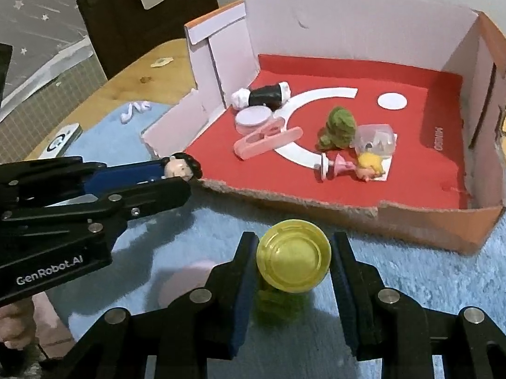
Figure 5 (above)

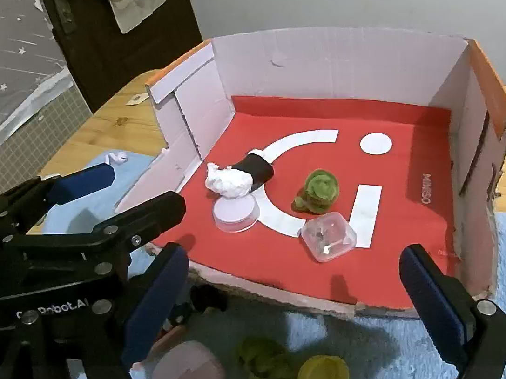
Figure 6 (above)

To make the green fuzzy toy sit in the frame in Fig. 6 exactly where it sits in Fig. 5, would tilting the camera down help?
Yes.

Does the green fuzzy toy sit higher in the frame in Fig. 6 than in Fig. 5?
No.

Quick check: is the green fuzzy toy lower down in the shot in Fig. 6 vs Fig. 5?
Yes.

